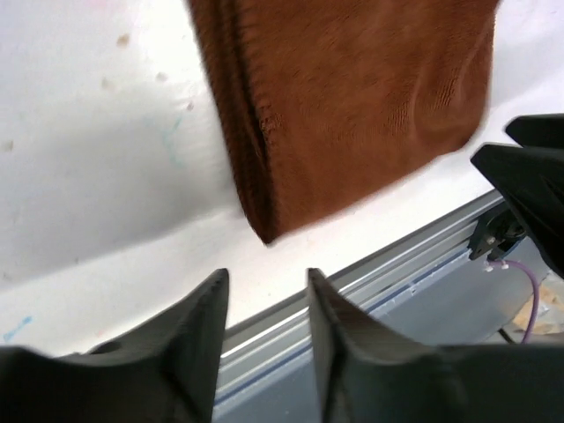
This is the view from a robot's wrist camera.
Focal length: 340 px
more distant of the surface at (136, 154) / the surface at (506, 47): surface at (506, 47)
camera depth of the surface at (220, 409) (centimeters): 30.6
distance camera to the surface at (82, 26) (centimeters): 10.2
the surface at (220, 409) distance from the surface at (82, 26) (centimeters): 30.8
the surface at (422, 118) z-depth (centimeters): 19.5
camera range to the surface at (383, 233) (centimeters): 27.5
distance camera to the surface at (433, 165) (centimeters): 25.3
